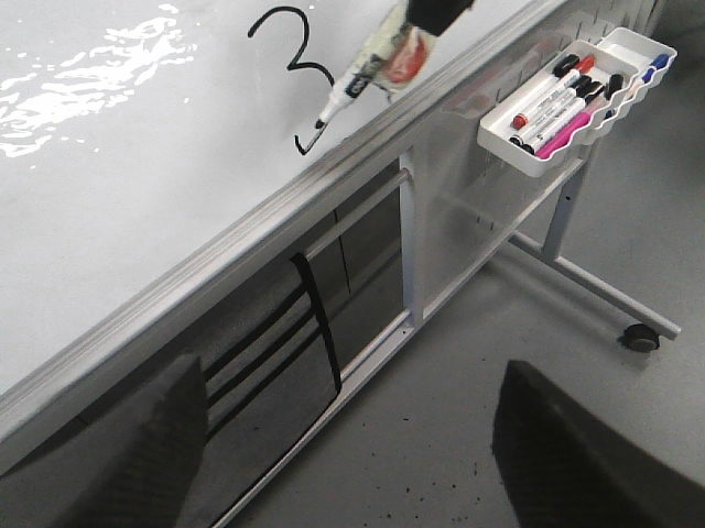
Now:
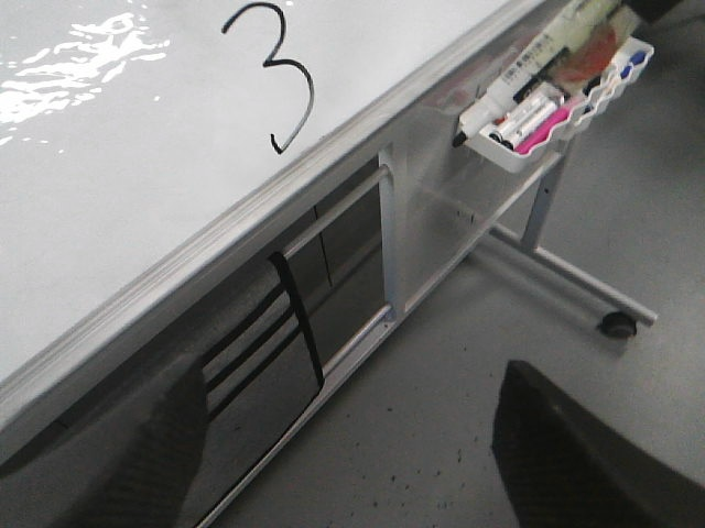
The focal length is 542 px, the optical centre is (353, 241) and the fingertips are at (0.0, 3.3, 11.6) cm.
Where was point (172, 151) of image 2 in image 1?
[200, 151]
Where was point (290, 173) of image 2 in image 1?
[314, 173]
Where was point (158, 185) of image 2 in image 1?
[186, 184]
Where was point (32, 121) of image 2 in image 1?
[70, 121]
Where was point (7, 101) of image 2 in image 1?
[46, 102]
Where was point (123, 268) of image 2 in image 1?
[151, 265]
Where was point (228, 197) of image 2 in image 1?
[254, 197]
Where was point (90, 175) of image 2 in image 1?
[123, 173]
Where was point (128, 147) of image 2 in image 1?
[158, 147]
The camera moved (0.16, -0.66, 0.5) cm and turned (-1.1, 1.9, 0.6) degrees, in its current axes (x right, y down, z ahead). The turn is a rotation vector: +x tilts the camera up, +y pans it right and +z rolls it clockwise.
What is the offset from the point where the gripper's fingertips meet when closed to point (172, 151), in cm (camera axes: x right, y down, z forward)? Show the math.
Same point in image 1: (200, 151)
Lens distortion: small
Corrected for the turn = (200, 151) rotated by (1.1, -1.9, -0.6) degrees = (179, 141)
Shift in y = 141 - 151 = -10 px
Pixels from centre = 141 - 241 = -100 px
Depth = (focal length * move down - pixels from centre * move ahead) / shift = (542 * (-0.66) - (-100) * 0.5) / (-10) = (-357.72 - (-50)) / (-10) = -307.72 / (-10) = 30.8 cm
Right of the camera = (x - centre x) * depth / focal length = (172 - 353) * 30.8 / 542 = -10.3 cm
Down from the camera = (y - centre y) * depth / focal length = (151 - 241) * 30.8 / 542 = -5.1 cm
Offset = (right, down, depth) - fingertips = (-10.3, -5.1, 30.8) - (0.0, 3.3, 11.6) = (-10.3, -8.4, 19.2) cm
Would closing now pinch that exact spot? no
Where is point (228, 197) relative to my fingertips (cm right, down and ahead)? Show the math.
Same point in image 1: (254, 197)
Lens distortion: small
Corrected for the turn = (254, 197) rotated by (1.1, -1.9, -0.6) degrees = (235, 187)
Shift in y = 187 - 197 = -10 px
Pixels from centre = 187 - 241 = -54 px
Depth = (focal length * move down - pixels from centre * move ahead) / shift = (542 * (-0.66) - (-54) * 0.5) / (-10) = (-357.72 - (-27)) / (-10) = -330.72 / (-10) = 33.1 cm
Right of the camera = (x - centre x) * depth / focal length = (228 - 353) * 33.1 / 542 = -7.6 cm
Down from the camera = (y - centre y) * depth / focal length = (197 - 241) * 33.1 / 542 = -2.7 cm
Offset = (right, down, depth) - fingertips = (-7.6, -2.7, 33.1) - (0.0, 3.3, 11.6) = (-7.6, -6.0, 21.5) cm
Would closing now pinch that exact spot? no
